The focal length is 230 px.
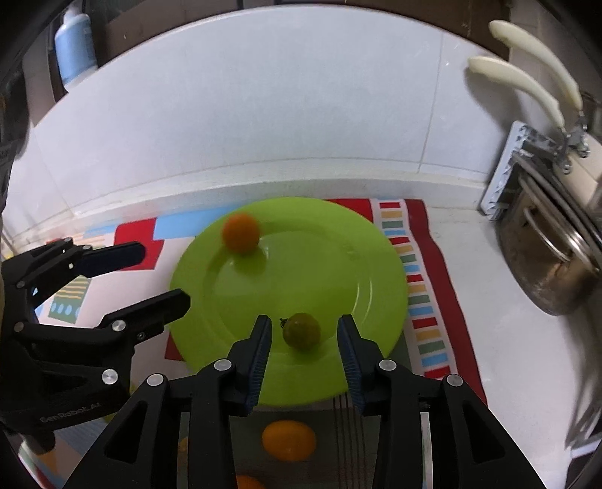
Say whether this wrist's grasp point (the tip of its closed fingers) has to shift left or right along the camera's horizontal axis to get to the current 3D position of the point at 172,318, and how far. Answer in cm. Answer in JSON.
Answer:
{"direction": "left", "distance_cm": 7.4}

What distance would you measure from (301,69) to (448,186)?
0.239 metres

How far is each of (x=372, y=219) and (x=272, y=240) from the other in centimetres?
11.7

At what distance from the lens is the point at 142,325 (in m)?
0.087

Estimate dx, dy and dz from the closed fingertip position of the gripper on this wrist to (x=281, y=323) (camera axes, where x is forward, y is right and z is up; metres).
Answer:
(0.051, -0.020, -0.016)

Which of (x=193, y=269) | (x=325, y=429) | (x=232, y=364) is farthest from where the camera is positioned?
(x=193, y=269)

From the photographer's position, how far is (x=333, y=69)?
173 mm

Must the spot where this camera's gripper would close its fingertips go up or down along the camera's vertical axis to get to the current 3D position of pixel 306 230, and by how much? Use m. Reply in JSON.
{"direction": "up", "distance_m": 0.066}

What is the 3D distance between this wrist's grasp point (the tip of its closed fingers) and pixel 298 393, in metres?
0.058

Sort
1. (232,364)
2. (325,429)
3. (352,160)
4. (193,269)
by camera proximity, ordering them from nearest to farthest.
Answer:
(232,364), (325,429), (193,269), (352,160)

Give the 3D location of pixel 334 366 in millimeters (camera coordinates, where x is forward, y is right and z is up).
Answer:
(155, 22, -79)

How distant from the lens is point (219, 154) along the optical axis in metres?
0.242

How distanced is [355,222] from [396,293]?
0.303 ft

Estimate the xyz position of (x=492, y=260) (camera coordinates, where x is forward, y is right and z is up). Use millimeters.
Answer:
(230, 246, -2)

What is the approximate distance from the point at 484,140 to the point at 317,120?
237 mm

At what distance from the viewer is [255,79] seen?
0.178 meters

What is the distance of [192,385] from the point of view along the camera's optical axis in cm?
6.6

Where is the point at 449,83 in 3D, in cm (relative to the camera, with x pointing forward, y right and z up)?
(16.8, 16.5, 20.0)

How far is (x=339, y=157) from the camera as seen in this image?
25.6 cm

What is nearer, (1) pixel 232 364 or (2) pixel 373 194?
(1) pixel 232 364

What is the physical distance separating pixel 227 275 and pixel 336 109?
208 millimetres

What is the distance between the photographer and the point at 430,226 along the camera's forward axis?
26.8 cm

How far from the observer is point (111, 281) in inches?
8.76

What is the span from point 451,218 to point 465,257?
0.072 meters

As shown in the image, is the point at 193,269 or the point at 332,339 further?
the point at 193,269

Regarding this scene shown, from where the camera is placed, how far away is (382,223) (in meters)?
0.257

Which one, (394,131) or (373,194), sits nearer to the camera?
(394,131)
